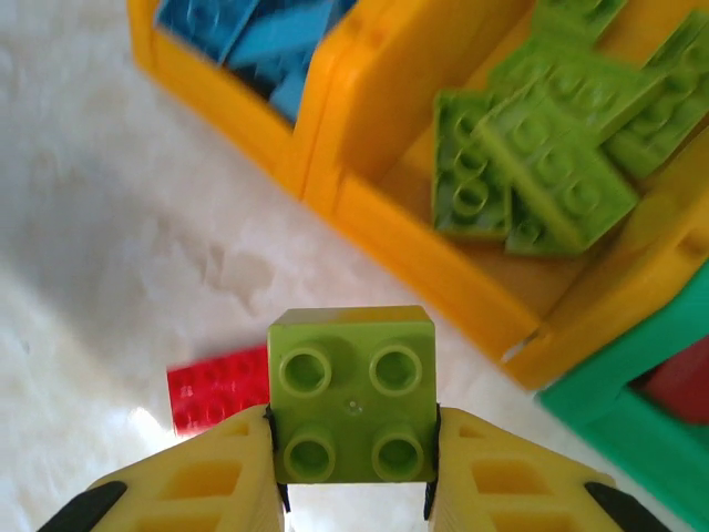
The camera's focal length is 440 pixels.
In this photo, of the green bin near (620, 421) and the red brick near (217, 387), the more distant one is the red brick.
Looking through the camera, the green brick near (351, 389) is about 0.084 meters away.
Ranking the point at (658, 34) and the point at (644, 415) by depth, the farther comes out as the point at (658, 34).
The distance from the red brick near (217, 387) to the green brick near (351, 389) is 0.128 meters.
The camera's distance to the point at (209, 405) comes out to 0.191 meters.
